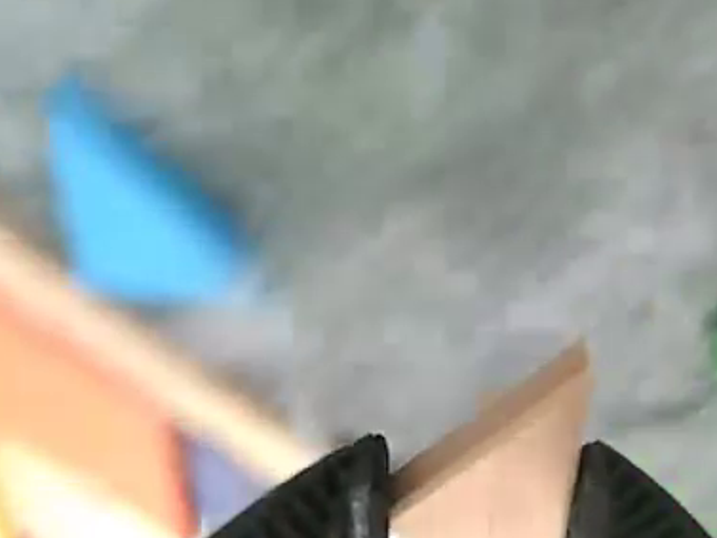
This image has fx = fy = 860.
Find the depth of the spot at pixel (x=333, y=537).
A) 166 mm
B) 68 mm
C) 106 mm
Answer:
C
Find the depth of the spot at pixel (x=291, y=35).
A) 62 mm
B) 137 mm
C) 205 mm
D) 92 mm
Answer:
B
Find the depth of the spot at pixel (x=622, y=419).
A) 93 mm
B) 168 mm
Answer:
B
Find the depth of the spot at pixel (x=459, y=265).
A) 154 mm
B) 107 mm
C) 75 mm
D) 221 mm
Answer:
A
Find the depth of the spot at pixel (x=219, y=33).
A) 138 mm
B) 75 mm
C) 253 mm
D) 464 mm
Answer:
A
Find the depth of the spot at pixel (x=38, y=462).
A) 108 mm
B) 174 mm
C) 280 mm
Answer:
B
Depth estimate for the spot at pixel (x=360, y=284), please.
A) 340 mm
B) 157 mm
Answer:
B
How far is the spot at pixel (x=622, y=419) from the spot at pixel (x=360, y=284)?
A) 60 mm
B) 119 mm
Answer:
A
